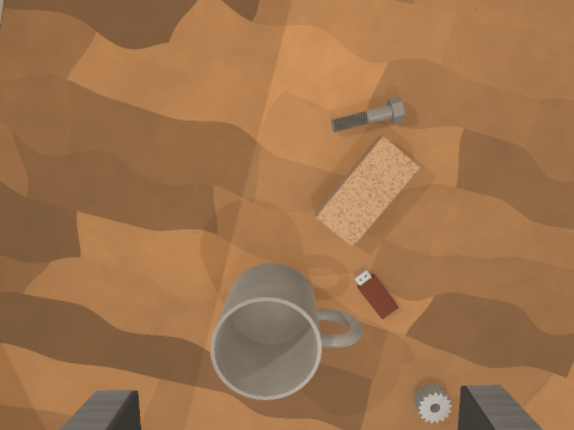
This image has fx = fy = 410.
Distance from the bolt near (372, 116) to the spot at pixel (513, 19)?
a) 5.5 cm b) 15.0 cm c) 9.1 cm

b)

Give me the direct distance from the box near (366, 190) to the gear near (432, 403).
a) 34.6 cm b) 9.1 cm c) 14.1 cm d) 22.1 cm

d)

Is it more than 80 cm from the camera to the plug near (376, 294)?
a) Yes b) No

b)

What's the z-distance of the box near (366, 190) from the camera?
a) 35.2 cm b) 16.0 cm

a)

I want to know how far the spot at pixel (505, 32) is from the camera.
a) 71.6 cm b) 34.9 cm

b)

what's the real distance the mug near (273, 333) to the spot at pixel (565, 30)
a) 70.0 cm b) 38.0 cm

b)

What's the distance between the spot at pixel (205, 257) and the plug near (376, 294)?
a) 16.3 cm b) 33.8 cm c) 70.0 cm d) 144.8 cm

a)

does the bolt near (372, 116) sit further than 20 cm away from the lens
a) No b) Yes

b)

